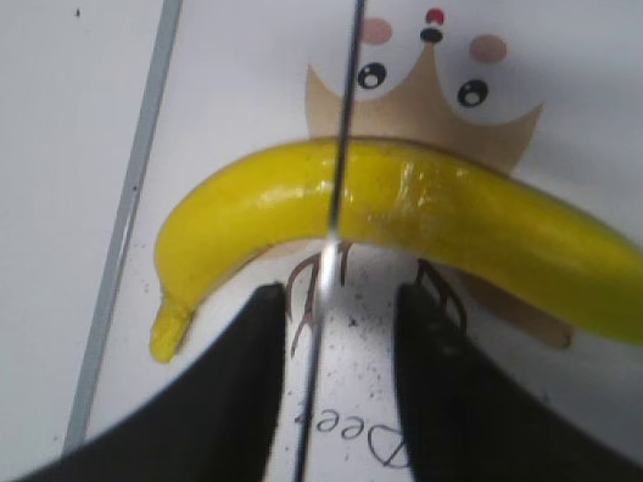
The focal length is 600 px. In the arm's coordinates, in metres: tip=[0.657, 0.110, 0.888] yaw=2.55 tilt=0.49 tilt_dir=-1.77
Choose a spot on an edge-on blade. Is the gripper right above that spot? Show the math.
Edge-on blade: pixel (357, 44)
Spot straight below the gripper: (390, 285)
Offset right in the image ≈ -0.013 m
Offset up in the image ≈ 0.091 m
Image right, in the arm's axes = (cos(yaw), sin(yaw)) = (cos(2.55), sin(2.55)) = (-0.830, 0.558)
Image up, in the arm's axes = (-sin(yaw), cos(yaw)) = (-0.558, -0.830)
Move = offset right * image right + offset up * image up = -0.013 * (-0.830, 0.558) + 0.091 * (-0.558, -0.830) = (-0.040, -0.083) m
New position = tip + move = (0.657, 0.110) + (-0.040, -0.083) = (0.617, 0.027) m
Distance to move = sqrt((-0.040)^2 + (-0.083)^2) = 0.092 m
Lined up (within 0.02 m)? 0.092 >= 0.02, so no
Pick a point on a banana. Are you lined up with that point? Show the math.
Banana: pixel (423, 216)
Spot straight below the gripper: (390, 285)
Offset right in the image ≈ 0.013 m
Offset up in the image ≈ 0.026 m
Image right, in the arm's axes = (cos(yaw), sin(yaw)) = (cos(2.55), sin(2.55)) = (-0.830, 0.558)
Image up, in the arm's axes = (-sin(yaw), cos(yaw)) = (-0.558, -0.830)
Move = offset right * image right + offset up * image up = 0.013 * (-0.830, 0.558) + 0.026 * (-0.558, -0.830) = (-0.025, -0.014) m
New position = tip + move = (0.657, 0.110) + (-0.025, -0.014) = (0.632, 0.096) m
Distance to move = sqrt((-0.025)^2 + (-0.014)^2) = 0.029 m
Lined up (within 0.02 m)? 0.029 >= 0.02, so no
